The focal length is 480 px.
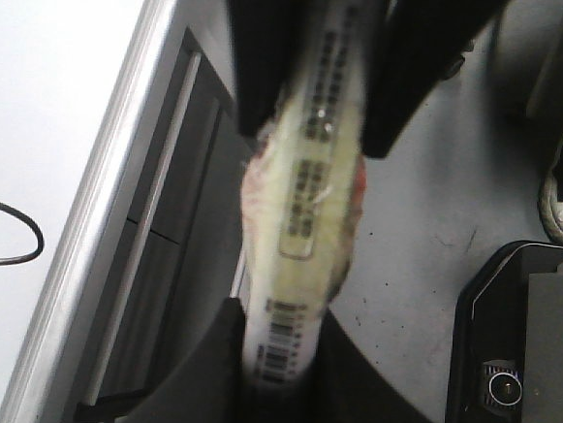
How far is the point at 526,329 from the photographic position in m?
0.766

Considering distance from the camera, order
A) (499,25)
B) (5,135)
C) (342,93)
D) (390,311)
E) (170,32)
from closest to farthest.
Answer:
(342,93)
(5,135)
(170,32)
(390,311)
(499,25)

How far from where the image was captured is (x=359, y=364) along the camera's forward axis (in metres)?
0.085

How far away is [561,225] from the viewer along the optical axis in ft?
2.962

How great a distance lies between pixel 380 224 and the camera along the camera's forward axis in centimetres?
102.7

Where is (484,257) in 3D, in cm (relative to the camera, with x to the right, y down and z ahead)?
(40.2, 9.1, 96.0)

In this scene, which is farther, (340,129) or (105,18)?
(105,18)

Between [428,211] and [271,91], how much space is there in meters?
0.989

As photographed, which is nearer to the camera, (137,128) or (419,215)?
(137,128)

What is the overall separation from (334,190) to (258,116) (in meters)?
0.017

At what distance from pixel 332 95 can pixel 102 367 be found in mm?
334

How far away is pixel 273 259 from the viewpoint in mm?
79

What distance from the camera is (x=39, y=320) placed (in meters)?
0.236

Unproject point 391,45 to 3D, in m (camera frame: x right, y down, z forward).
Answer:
(0.016, -0.024, 0.070)

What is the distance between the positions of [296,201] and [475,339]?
0.829m

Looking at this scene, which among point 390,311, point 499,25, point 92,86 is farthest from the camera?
point 499,25

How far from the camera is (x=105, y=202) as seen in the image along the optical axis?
0.255 m

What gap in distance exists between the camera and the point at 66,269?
243 mm

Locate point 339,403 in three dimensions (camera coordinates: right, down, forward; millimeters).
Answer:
(9, 29, 73)

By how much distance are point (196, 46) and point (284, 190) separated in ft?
1.164

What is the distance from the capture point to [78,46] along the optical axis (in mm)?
250

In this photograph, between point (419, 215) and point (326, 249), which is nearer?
point (326, 249)

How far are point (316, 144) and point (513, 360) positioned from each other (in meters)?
0.818
